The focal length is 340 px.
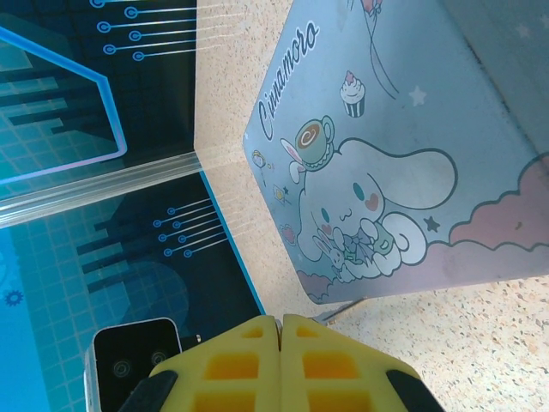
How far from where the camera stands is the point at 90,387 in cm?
15.7

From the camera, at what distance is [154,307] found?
0.694 metres

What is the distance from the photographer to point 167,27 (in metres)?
0.505

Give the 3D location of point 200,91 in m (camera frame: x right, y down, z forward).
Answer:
(-0.131, -0.205, 0.582)

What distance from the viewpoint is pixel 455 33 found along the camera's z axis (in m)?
0.085

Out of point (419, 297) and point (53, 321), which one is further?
point (53, 321)

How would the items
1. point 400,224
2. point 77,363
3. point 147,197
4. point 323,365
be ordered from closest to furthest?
point 323,365, point 400,224, point 77,363, point 147,197

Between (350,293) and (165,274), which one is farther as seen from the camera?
(165,274)

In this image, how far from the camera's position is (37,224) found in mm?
704

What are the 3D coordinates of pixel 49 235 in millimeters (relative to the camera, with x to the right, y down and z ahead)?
(-477, 55, 701)

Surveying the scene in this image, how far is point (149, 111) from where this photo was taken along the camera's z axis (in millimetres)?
642

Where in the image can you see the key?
(341, 310)

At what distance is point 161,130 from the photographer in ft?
2.317

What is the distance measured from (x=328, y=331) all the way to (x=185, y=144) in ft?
2.501

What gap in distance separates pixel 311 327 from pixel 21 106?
62.2cm

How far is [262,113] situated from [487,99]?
13.6 cm

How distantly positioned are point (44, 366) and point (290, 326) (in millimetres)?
727

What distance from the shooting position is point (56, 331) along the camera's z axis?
0.636 m
